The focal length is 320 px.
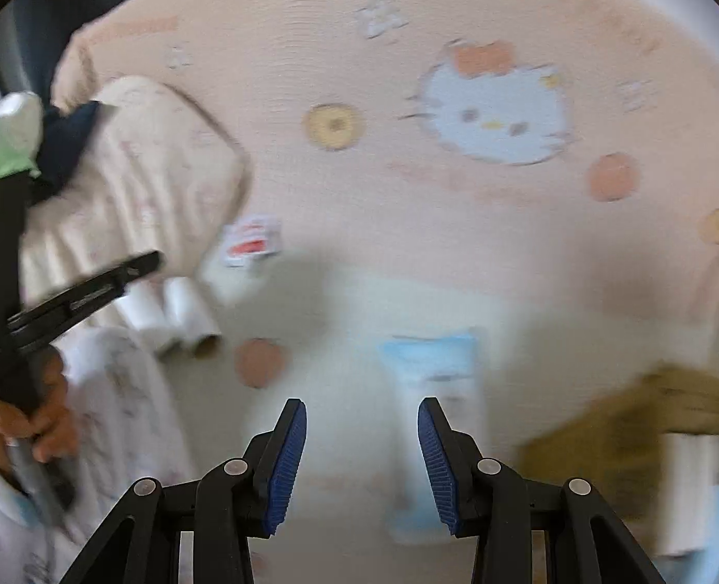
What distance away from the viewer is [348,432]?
0.889 ft

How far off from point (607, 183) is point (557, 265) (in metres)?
0.143

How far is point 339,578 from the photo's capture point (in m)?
0.194

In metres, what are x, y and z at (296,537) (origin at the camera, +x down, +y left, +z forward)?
(0.217, 0.057, 0.218)

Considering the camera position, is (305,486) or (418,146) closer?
(305,486)

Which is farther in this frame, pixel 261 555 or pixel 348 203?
pixel 348 203

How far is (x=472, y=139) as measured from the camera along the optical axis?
1.054 ft

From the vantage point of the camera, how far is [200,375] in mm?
311

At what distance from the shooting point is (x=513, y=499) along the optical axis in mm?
59

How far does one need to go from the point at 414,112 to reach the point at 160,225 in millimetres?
331

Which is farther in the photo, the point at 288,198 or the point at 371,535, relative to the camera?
the point at 288,198

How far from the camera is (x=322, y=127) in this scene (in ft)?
1.157

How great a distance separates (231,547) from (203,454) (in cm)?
27.3

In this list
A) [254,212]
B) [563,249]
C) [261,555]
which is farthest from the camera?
[254,212]

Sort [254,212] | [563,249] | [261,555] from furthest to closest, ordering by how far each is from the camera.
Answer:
[254,212]
[563,249]
[261,555]

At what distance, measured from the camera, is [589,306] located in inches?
10.22

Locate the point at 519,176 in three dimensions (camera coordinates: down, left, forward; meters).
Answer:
(-0.137, -0.184, 0.319)

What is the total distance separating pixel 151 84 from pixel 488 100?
464 mm

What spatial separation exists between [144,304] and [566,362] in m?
0.445

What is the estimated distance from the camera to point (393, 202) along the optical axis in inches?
14.12

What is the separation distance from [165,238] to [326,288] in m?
0.212

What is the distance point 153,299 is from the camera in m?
0.317

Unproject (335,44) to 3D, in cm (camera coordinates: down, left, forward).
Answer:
(-28.8, 2.8, 28.6)
